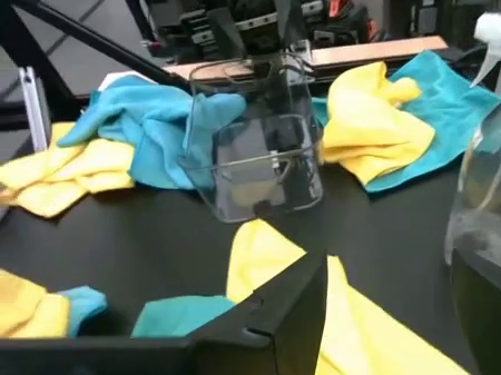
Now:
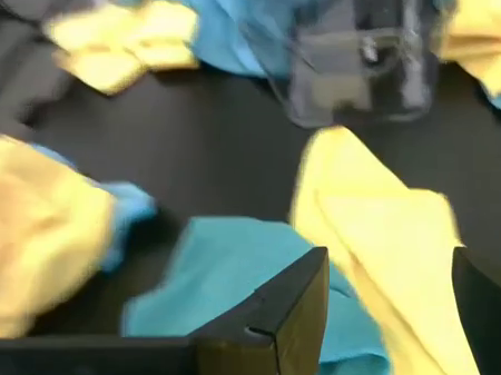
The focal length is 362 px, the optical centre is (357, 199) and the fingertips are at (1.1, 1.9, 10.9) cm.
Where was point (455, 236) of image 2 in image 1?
[349, 285]
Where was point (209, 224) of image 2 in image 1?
[161, 304]
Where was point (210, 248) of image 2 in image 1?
[164, 323]
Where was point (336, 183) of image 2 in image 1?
[257, 260]
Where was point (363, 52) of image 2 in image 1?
[272, 165]
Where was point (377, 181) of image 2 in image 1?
[288, 254]
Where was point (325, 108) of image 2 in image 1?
[246, 207]
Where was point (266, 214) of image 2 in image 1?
[206, 292]
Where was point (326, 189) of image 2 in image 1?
[249, 266]
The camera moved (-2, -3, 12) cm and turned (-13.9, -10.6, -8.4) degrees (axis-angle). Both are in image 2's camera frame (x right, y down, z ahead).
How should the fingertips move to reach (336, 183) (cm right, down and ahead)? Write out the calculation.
In image 1: (257, 260)
Lens distortion: small, but there's too little parallax to triangulate reliably
Depth by eye ≈ 31.4 cm
Right of the camera = (x - centre x) * depth / focal length = (336 - 357) * 31.4 / 362 = -1.8 cm
Down from the camera = (y - centre y) * depth / focal length = (183 - 199) * 31.4 / 362 = -1.4 cm
Offset = (right, down, depth) - fingertips = (-1.8, -1.4, 31.4) - (1.1, 1.9, 10.9) = (-2.9, -3.3, 20.5) cm
If I closed now, would that point be between the fingertips? no
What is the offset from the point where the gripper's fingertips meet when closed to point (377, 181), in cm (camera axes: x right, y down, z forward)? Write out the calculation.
In image 1: (288, 254)
Lens distortion: small
With the camera's turn undone = (288, 254) rotated by (13.9, 10.6, 8.4) degrees = (355, 160)
Disparity in x = 355 - 377 = -22 px
Pixels from centre = 355 - 357 = -2 px
Depth = (focal length * move right - pixels from centre * move ahead) / disparity = (362 * (-2) - (-2) * 12) / (-22) = (-724 - (-24)) / (-22) = -700 / (-22) = 31.8 cm
Right of the camera = (x - centre x) * depth / focal length = (377 - 357) * 31.8 / 362 = 1.8 cm
Down from the camera = (y - centre y) * depth / focal length = (181 - 199) * 31.8 / 362 = -1.6 cm
Offset = (right, down, depth) - fingertips = (1.8, -1.6, 31.8) - (1.1, 1.9, 10.9) = (0.7, -3.5, 20.9) cm
If I closed now, would that point be between the fingertips? no
